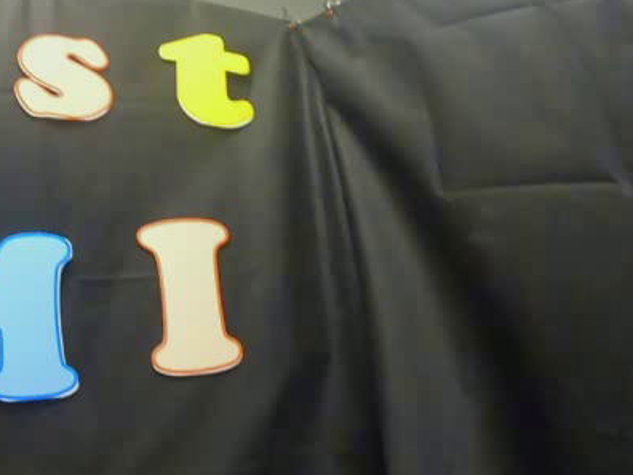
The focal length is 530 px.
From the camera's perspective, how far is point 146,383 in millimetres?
777

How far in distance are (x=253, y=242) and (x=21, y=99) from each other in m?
0.53

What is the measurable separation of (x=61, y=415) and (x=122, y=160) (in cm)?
52.7

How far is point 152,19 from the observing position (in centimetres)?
109.4

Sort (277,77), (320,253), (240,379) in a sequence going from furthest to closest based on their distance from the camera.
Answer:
(277,77), (320,253), (240,379)

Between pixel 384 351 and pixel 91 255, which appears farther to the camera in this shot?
pixel 384 351

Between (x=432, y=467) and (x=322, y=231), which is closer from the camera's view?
(x=432, y=467)

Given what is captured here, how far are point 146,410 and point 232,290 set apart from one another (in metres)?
0.30

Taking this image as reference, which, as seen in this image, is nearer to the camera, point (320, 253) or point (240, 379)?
point (240, 379)

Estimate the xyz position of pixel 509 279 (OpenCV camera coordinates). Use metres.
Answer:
(0.342, 0.053, 0.858)

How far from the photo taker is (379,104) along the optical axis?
114.7 centimetres

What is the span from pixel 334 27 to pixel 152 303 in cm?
98.1

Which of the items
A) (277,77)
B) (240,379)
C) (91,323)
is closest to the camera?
(91,323)

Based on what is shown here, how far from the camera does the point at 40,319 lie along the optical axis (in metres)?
0.70

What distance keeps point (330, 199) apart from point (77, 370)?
2.201 feet

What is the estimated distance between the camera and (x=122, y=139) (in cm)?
91.1

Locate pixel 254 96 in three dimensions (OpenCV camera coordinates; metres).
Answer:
(-0.113, -0.375, 1.181)

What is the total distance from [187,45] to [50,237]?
0.66 meters

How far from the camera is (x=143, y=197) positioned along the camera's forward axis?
89.4 cm

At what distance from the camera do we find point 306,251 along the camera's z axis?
107.4cm

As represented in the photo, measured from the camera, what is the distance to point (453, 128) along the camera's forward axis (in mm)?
1013

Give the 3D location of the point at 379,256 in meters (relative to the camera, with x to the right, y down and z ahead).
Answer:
(0.128, 0.038, 1.045)

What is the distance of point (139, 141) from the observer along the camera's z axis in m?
0.93
